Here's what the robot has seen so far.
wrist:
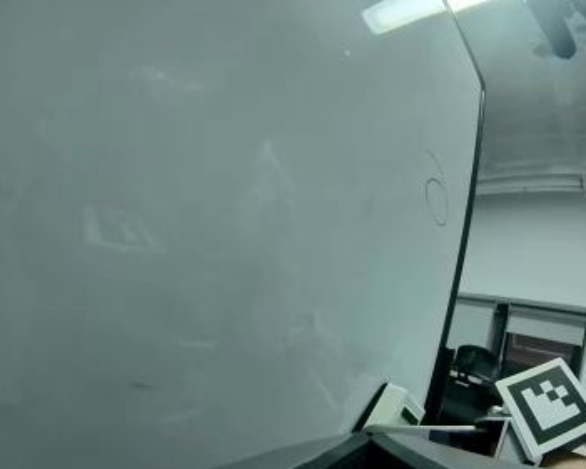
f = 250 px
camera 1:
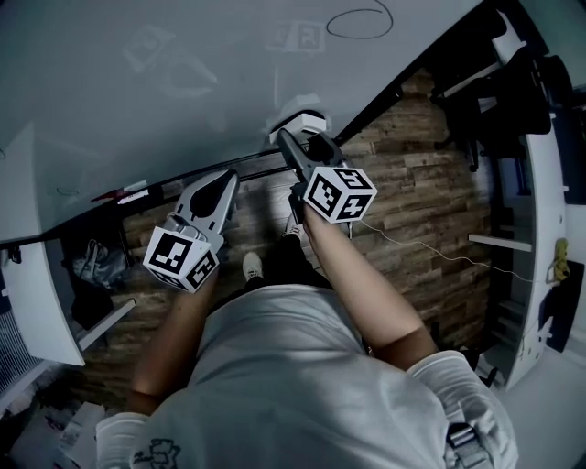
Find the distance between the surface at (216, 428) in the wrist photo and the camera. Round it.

12 centimeters

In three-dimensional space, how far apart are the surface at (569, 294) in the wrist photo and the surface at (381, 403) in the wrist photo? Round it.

236 centimeters

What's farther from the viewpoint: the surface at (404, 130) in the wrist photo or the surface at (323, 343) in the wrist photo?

The surface at (404, 130) in the wrist photo

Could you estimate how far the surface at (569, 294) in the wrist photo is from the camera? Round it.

122 centimeters

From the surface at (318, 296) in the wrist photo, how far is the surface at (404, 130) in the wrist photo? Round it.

19 centimeters

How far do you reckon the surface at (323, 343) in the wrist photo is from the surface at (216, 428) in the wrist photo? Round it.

9 centimeters

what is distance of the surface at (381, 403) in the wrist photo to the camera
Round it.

19 centimeters

